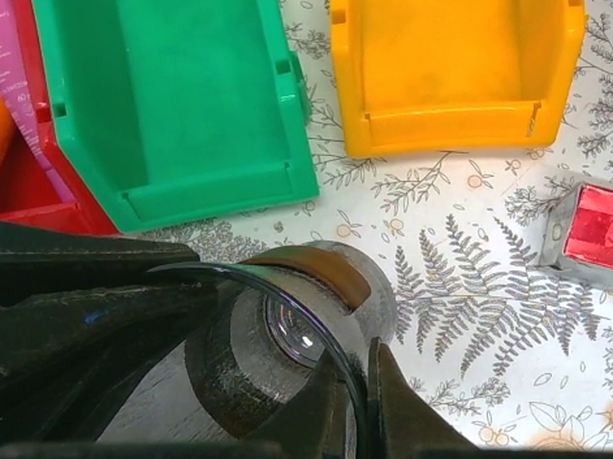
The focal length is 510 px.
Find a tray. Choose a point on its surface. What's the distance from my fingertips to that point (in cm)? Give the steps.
Where the fingertips would meet: at (360, 356), depth ≈ 14.9 cm
Tray: at (449, 60), depth ≈ 31.8 cm
Forward = object depth − fingertip depth = 31.8 − 14.9 = 16.9 cm
Right of the fingertips ≈ 5.4 cm
Down from the fingertips ≈ -16.3 cm
Distance = √(forward² + right² + down²) = √(16.9² + 5.4² + (-16.3)²) = 24.1 cm
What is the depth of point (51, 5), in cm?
24.9
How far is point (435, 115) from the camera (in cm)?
27.8
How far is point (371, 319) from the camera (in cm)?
18.4
